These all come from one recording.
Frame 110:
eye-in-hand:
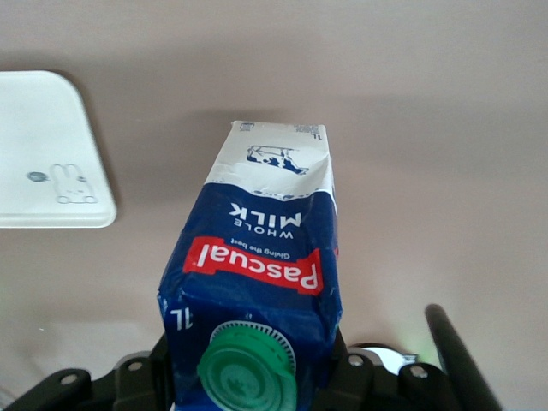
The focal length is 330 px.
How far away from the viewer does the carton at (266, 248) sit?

roughly 14.0 cm

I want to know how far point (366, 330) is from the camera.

roughly 60.3 cm

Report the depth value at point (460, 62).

roughly 35.8 cm

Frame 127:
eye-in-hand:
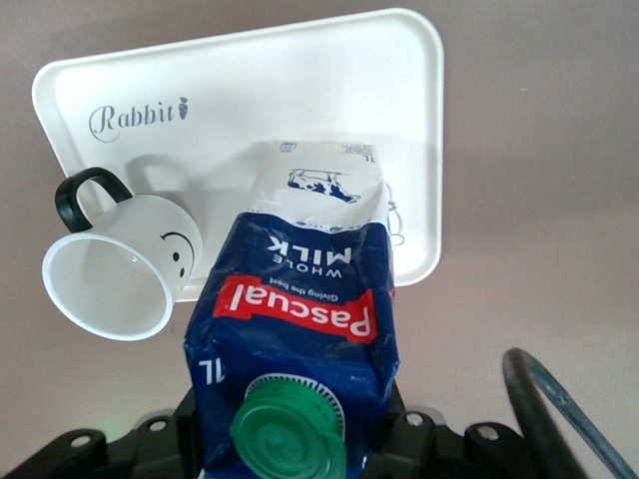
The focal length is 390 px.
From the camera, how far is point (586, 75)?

roughly 26.9 cm

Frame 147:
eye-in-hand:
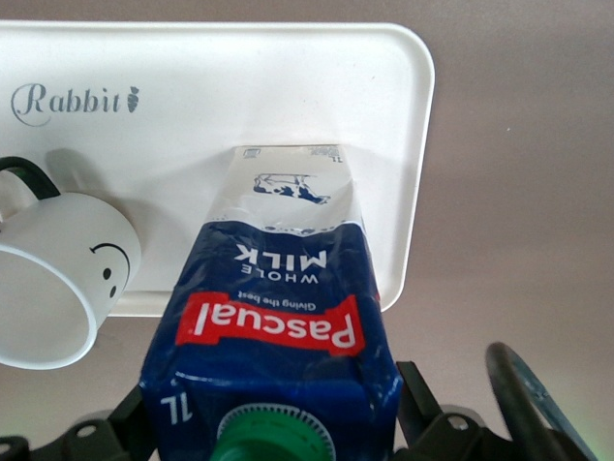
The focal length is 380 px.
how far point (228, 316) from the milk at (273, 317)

roughly 1.4 cm

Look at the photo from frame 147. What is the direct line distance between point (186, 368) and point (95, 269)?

roughly 16.3 cm

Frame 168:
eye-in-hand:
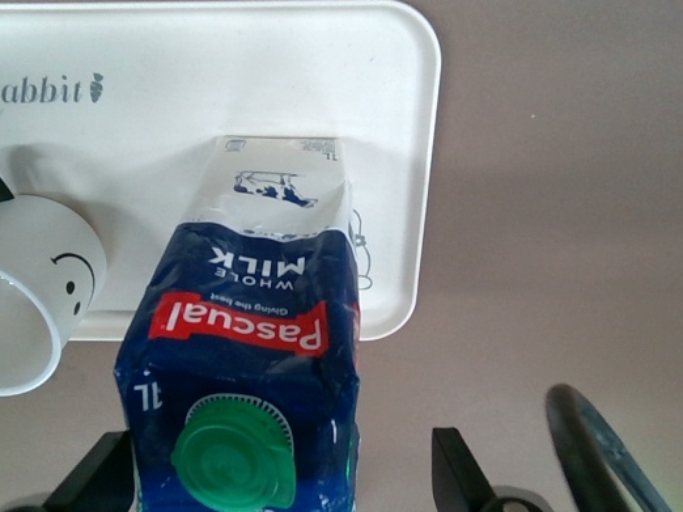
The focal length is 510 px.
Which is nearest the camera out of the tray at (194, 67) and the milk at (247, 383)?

the milk

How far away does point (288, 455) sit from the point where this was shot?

roughly 13.6 cm

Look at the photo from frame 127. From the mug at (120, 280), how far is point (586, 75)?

roughly 39.2 cm

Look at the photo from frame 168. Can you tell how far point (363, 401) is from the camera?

roughly 41.3 cm

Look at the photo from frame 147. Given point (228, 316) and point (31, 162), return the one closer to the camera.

point (228, 316)

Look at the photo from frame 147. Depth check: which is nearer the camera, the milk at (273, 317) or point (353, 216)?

the milk at (273, 317)

